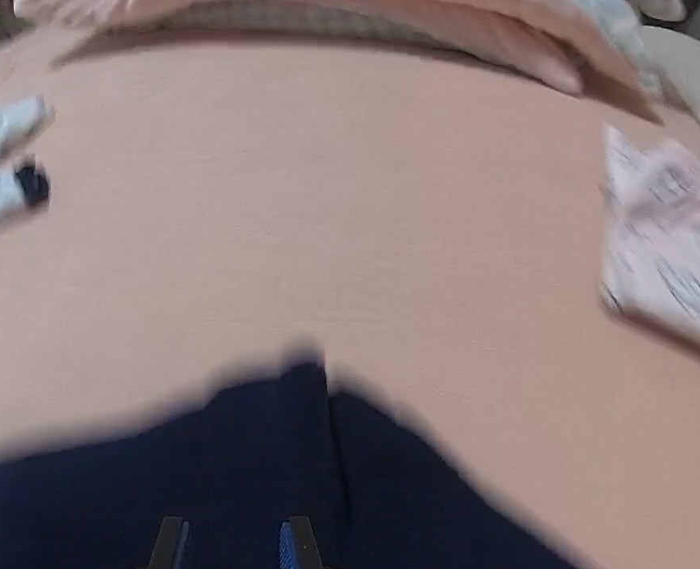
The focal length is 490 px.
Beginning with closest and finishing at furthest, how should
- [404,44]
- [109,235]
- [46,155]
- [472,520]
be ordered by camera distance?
[472,520] < [109,235] < [46,155] < [404,44]

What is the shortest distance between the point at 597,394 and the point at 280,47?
19.45 inches

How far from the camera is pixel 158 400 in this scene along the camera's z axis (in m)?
0.199

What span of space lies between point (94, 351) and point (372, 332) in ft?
0.448

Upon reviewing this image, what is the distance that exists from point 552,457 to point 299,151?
10.10 inches

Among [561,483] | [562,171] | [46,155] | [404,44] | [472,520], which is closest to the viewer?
[472,520]

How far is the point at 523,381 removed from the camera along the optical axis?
20.6 cm

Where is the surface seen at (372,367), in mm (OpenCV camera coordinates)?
(10, 35, 211)

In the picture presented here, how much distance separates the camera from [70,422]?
0.190 metres

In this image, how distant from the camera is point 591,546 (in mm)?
153

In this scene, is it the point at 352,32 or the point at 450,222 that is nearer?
the point at 450,222

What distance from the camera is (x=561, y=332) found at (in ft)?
0.743

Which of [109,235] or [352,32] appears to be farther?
[352,32]

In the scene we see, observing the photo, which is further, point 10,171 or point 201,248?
point 10,171

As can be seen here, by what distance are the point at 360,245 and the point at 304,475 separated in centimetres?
14.2

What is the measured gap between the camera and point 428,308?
0.773 ft

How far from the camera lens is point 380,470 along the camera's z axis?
0.163m

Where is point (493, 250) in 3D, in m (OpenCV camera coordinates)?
(0.080, -0.021, 0.267)

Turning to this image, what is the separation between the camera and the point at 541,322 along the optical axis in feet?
0.757

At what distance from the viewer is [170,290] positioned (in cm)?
24.9

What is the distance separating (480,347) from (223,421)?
0.118m

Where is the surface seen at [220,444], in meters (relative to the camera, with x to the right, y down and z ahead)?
(-0.046, 0.057, 0.166)

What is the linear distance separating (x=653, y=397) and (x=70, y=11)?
31.48 inches
